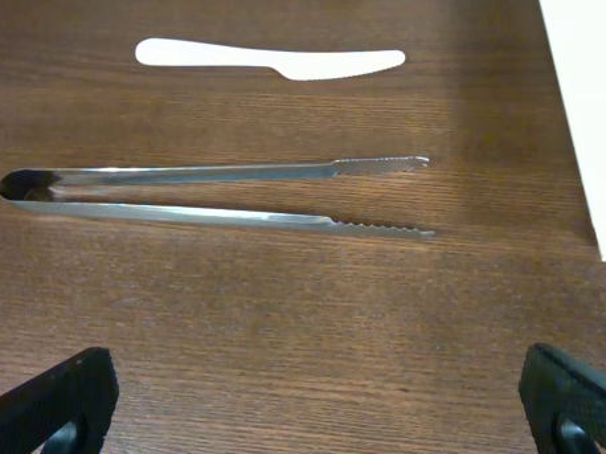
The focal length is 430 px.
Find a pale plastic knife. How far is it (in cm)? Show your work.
Location: (163, 52)
Opposite edges: (135, 54), (389, 67)
Apparent span = √((389 - 135)² + (67 - 54)²) = 254 px
True span ≈ 17.0 cm
Depth = focal length × true span / apparent span = 430 × 17.0 / 254 = 28.8 cm
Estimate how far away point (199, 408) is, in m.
0.184
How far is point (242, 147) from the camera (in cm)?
24.4
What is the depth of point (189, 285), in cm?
21.0
